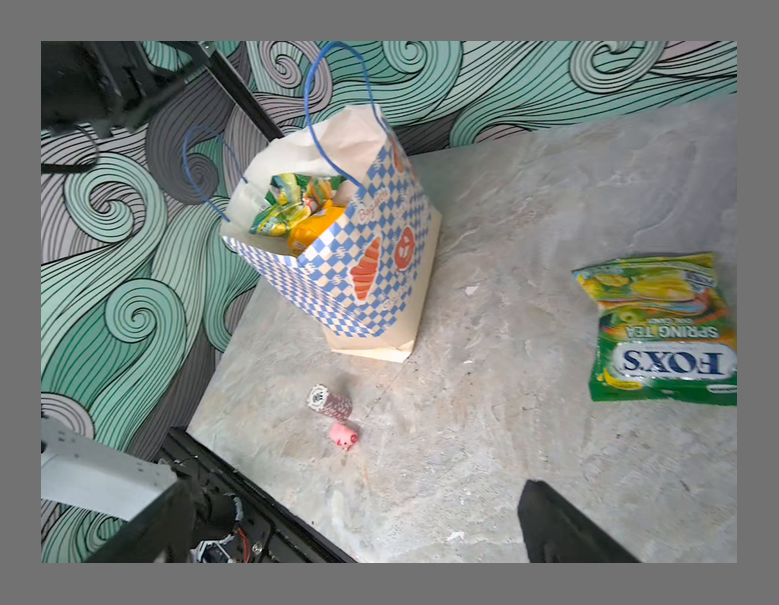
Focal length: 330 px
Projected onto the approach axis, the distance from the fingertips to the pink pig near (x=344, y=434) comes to 12 inches.
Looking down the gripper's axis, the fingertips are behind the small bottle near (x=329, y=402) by 13 inches.
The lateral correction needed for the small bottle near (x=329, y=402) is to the left.
